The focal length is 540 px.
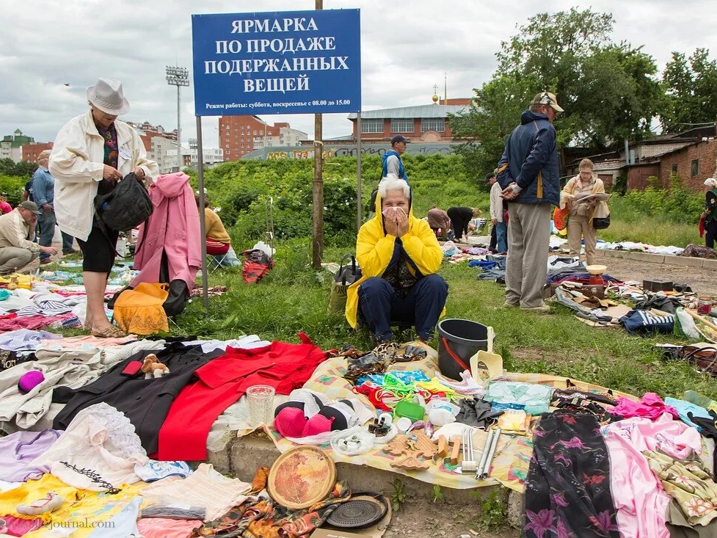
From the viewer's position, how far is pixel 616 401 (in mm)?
3302

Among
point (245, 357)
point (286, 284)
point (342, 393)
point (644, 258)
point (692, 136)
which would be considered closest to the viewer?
point (342, 393)

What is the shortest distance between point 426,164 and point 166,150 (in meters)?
49.7

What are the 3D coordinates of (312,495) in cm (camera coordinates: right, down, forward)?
(-22, 108, 261)

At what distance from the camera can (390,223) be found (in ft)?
14.1

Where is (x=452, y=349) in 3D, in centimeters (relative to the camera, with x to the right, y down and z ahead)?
(66, 56, 381)

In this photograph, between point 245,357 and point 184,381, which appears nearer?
point 184,381

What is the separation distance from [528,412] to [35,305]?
217 inches

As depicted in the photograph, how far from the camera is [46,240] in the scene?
1156cm

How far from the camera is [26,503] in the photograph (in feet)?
8.33

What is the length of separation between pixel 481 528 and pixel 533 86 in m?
42.8

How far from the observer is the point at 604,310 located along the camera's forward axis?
6.05 metres

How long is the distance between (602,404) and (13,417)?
351 centimetres

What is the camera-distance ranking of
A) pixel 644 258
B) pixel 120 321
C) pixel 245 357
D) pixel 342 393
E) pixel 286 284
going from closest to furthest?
pixel 342 393 → pixel 245 357 → pixel 120 321 → pixel 286 284 → pixel 644 258

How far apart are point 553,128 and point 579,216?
10.0 feet

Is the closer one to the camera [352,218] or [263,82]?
[263,82]

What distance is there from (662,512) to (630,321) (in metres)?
3.42

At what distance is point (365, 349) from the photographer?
450cm

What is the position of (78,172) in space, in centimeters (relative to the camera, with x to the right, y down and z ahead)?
(-244, -84, 474)

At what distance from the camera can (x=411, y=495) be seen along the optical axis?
266cm

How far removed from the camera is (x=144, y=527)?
94.8 inches

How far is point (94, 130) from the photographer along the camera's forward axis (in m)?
4.88

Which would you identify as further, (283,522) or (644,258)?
(644,258)
